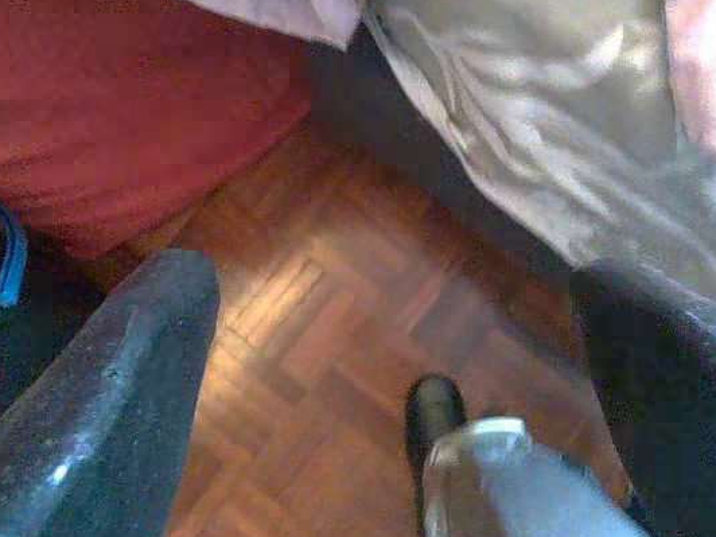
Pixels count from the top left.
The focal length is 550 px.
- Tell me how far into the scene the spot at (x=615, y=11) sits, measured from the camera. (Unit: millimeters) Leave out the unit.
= 263
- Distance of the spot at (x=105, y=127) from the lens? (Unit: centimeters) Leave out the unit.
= 45.7
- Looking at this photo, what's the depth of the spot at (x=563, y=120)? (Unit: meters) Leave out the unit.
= 0.331
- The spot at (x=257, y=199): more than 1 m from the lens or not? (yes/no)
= No.
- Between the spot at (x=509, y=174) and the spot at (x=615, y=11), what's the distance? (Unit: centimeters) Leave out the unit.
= 15.7
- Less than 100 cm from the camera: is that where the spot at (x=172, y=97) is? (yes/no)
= Yes.
